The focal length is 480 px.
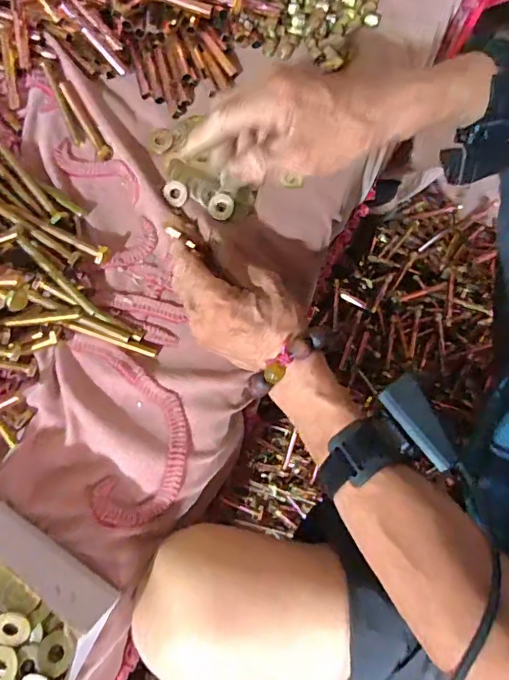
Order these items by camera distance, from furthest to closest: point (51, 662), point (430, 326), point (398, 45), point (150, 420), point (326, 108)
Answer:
point (430, 326) → point (398, 45) → point (150, 420) → point (51, 662) → point (326, 108)

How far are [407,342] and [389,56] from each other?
403mm

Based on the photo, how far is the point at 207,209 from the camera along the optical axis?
1.461 feet

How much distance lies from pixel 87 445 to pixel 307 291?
0.234 m

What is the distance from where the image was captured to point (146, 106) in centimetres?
47.1

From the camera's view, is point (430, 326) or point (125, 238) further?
point (430, 326)

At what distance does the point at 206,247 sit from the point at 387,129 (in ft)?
0.542

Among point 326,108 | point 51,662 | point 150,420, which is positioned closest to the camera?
point 326,108

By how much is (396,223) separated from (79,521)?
723mm

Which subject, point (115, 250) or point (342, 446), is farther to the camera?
point (115, 250)

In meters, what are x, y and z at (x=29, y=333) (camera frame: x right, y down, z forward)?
(-0.200, -0.010, 0.429)

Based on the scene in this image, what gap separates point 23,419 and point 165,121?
312 mm

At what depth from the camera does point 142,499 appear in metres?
0.411

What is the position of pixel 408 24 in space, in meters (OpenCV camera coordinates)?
(0.161, -0.332, 0.461)

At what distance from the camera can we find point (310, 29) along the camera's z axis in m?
0.455

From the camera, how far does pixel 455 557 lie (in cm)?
30.6

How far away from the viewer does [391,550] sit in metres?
0.317

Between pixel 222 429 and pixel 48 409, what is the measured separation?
150 millimetres

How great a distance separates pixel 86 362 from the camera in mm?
429

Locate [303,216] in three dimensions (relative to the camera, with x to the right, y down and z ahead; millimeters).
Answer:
(48, -122, 448)

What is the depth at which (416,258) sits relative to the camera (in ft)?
2.682

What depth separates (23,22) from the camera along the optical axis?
46.2cm

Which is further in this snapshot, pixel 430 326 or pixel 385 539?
pixel 430 326
